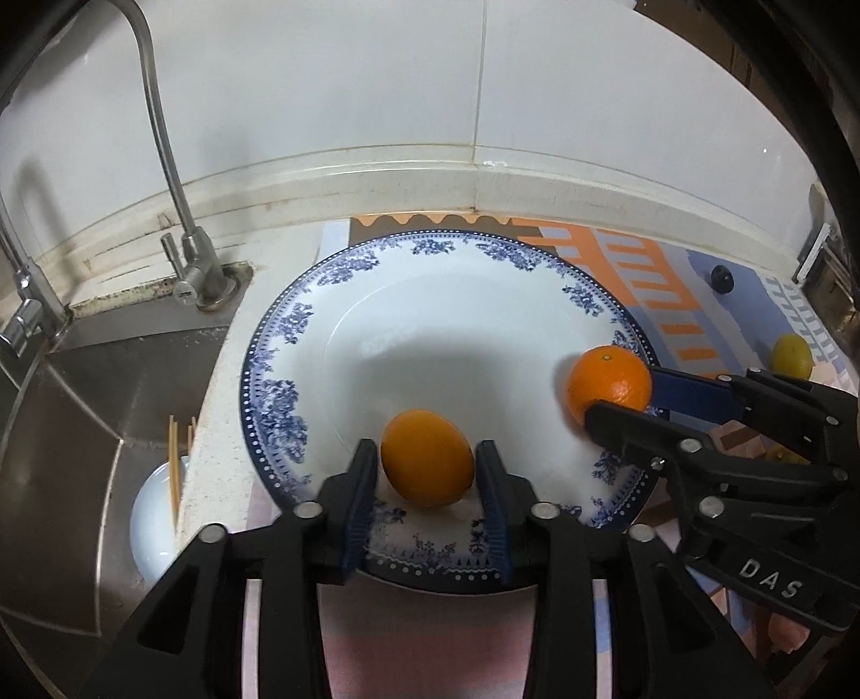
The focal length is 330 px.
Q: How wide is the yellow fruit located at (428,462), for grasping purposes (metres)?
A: 0.031 m
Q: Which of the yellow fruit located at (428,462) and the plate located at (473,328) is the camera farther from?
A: the plate
